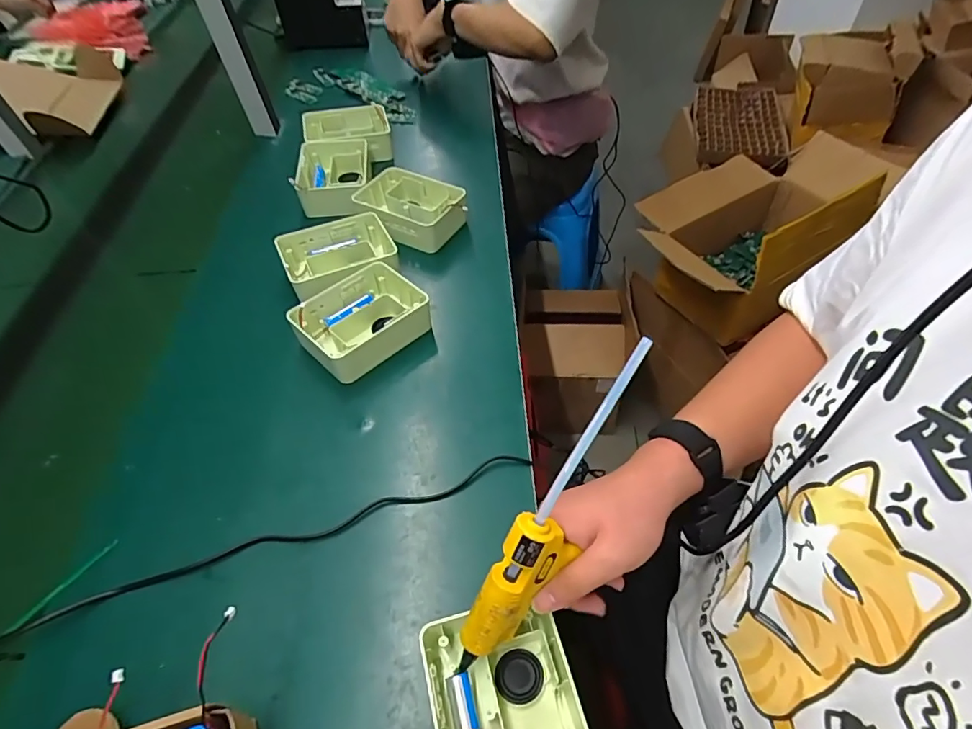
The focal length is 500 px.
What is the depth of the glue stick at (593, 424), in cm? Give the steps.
Edges: (649, 337), (535, 523)
True size ≈ 14.8 cm
Apparent size = √((649 − 535)² + (523 − 337)²) = 218 px
Depth = focal length × true size ÷ apparent size = 500 × 14.8 ÷ 218 = 33.9 cm
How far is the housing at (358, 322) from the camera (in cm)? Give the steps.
Edges: (311, 355), (414, 283)
True size ≈ 15.4 cm
Apparent size = √((414 − 311)² + (355 − 283)²) = 126 px
Depth = focal length × true size ÷ apparent size = 500 × 15.4 ÷ 126 = 61.1 cm
